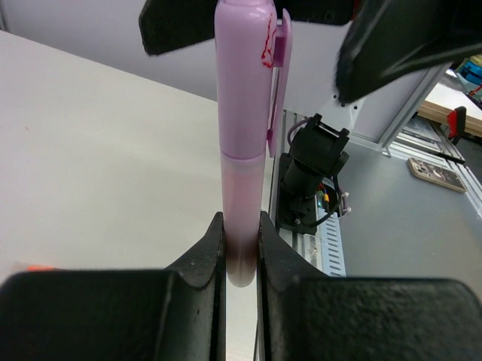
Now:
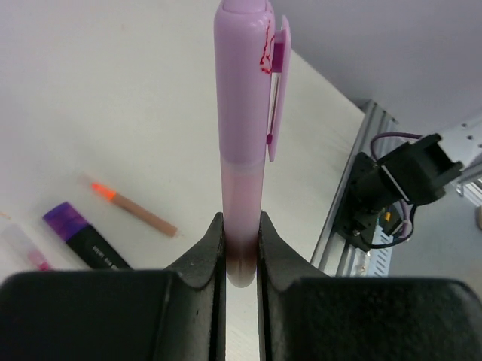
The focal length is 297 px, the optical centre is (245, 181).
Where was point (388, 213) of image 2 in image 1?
[325, 194]
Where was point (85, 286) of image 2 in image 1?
on the gripper
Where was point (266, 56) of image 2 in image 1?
moved
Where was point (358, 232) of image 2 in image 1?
[299, 220]
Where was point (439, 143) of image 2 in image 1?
[321, 120]
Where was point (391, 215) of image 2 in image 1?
[329, 195]
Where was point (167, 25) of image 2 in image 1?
[70, 113]
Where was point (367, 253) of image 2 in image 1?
[316, 235]
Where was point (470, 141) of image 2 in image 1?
[344, 107]
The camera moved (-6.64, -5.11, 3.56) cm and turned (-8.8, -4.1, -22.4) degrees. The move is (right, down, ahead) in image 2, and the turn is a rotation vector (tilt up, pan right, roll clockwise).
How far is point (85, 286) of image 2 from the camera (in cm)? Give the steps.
Same point in image 1: it moves with the camera, so can't triangulate
Estimated depth ~ 3.4 cm
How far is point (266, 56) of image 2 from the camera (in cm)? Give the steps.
Same point in image 1: it moved, so can't triangulate
Estimated depth ~ 6.9 cm
